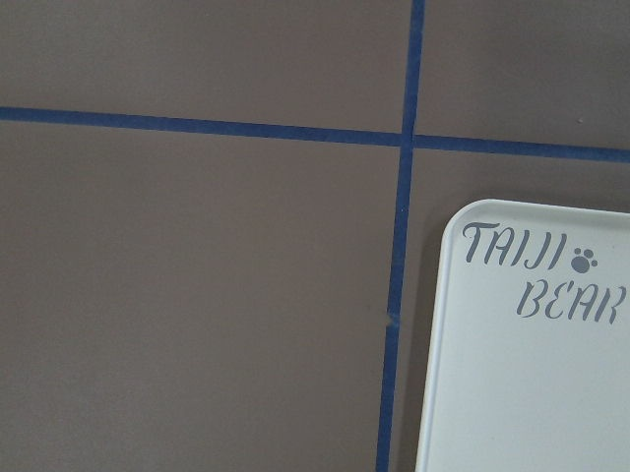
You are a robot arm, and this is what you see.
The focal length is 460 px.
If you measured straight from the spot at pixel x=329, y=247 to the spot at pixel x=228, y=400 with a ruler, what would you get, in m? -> 0.141
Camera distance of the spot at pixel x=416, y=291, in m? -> 0.348
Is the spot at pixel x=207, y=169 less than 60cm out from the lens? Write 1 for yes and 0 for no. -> 1
